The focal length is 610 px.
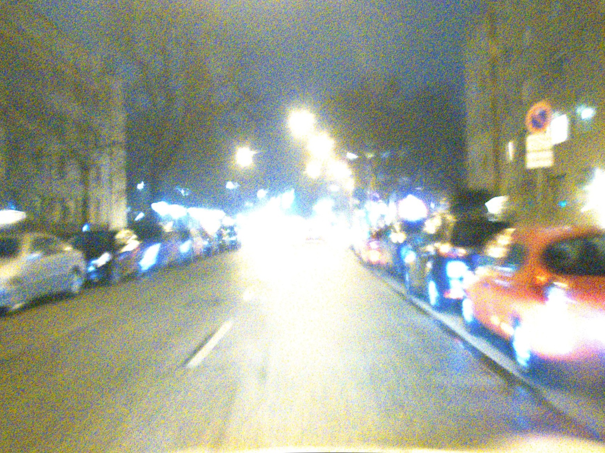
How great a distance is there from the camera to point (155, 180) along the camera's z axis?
131 ft

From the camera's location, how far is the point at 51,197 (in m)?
44.2

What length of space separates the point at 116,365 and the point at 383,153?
27278 mm

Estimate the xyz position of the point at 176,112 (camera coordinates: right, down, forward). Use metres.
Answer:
(-8.26, -7.14, 40.42)

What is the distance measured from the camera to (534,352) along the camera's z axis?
598 cm

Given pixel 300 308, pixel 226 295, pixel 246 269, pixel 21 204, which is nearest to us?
pixel 300 308

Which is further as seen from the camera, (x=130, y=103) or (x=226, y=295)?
(x=130, y=103)

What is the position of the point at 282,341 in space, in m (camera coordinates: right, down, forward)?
(-0.27, 1.45, 8.15)

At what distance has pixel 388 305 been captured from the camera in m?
11.8

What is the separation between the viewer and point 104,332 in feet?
29.1

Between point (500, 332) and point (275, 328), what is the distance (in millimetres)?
3533

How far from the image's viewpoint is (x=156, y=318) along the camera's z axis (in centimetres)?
987

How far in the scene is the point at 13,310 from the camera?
10939 millimetres

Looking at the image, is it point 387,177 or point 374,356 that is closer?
point 374,356

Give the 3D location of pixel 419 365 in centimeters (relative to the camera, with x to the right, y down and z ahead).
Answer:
(128, 146, 666)

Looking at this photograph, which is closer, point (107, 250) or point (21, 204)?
point (107, 250)

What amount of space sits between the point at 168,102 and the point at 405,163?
15.1 m

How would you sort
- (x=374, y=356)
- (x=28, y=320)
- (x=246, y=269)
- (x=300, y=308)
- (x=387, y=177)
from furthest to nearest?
1. (x=387, y=177)
2. (x=246, y=269)
3. (x=300, y=308)
4. (x=28, y=320)
5. (x=374, y=356)

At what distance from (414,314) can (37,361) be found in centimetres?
607

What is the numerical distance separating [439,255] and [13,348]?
21.7 feet

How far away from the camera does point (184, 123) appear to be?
4291cm

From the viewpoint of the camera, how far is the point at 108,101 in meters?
26.1

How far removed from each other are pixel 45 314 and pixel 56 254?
2179mm
